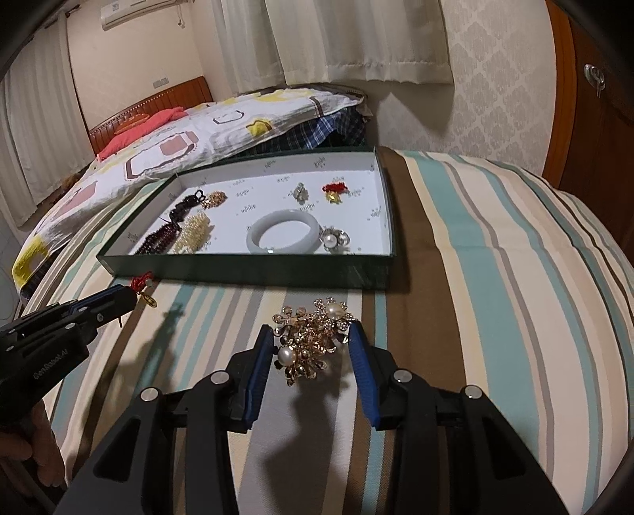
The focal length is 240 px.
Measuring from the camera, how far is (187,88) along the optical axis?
70.06 inches

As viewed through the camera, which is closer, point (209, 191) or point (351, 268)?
point (351, 268)

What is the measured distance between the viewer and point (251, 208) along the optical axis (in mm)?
276

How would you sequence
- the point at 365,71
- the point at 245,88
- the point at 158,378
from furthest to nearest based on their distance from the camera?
1. the point at 245,88
2. the point at 365,71
3. the point at 158,378

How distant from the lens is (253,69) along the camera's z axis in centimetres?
96.5

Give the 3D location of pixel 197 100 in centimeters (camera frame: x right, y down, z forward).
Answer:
(-120.6, -183.3, 191.8)

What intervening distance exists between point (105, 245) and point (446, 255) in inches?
14.97

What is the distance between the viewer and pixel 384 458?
9.4 centimetres

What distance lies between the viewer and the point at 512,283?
149mm

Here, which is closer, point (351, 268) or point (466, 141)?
point (351, 268)

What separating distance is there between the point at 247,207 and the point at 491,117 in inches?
29.19

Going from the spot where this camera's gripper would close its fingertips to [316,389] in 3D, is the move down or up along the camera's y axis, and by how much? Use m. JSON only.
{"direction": "down", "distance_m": 0.032}

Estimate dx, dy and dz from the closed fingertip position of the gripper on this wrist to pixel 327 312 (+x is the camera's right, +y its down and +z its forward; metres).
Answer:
(0.008, -0.015, -0.006)

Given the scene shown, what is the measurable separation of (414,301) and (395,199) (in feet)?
0.438

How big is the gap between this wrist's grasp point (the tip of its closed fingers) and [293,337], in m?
0.014

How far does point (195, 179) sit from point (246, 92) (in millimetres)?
1312

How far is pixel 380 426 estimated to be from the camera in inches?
2.50

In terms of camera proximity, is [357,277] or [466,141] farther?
[466,141]

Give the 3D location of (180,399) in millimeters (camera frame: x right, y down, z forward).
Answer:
(-46, 45, 69)

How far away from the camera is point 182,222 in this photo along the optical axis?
0.938 feet

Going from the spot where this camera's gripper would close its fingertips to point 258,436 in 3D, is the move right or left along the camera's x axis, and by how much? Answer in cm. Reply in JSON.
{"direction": "left", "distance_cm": 3.0}

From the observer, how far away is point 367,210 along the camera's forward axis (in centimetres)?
24.0

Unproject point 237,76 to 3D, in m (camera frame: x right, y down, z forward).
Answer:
(-0.463, -1.255, 1.135)

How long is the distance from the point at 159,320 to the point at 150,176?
573 mm

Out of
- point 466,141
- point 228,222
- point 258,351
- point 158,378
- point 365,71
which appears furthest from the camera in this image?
point 365,71

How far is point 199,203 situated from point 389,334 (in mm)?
301

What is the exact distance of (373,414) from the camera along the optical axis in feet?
0.216
